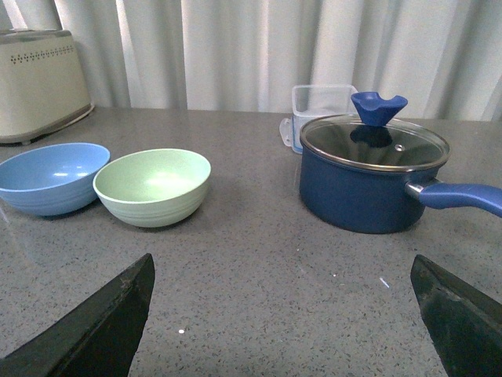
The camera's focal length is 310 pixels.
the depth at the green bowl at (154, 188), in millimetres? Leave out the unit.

431

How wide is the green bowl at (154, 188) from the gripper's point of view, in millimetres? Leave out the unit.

127

